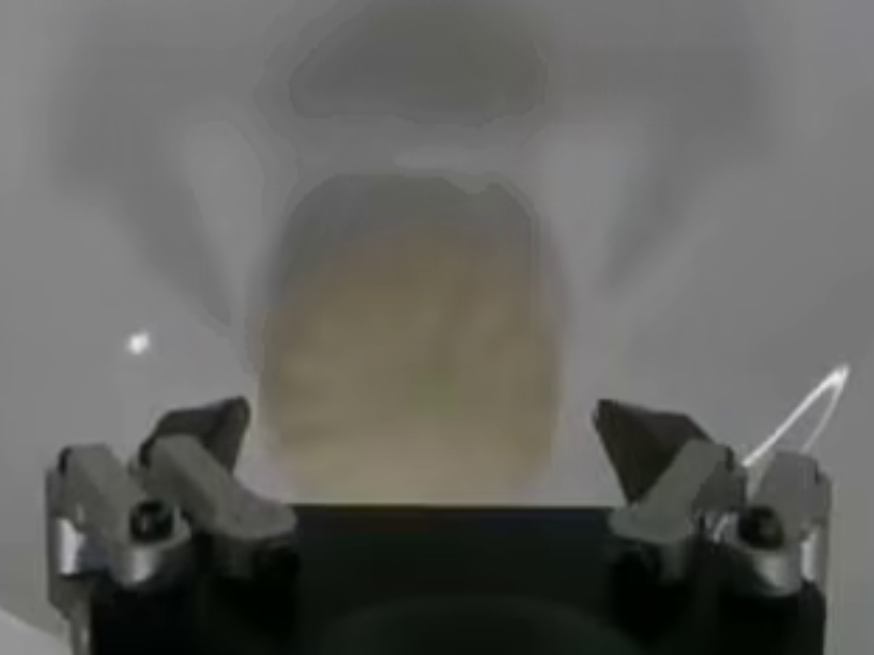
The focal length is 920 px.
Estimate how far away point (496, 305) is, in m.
0.263
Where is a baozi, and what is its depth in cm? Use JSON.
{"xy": [406, 338], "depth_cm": 26.0}
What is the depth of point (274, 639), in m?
0.130
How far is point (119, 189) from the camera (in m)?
0.247
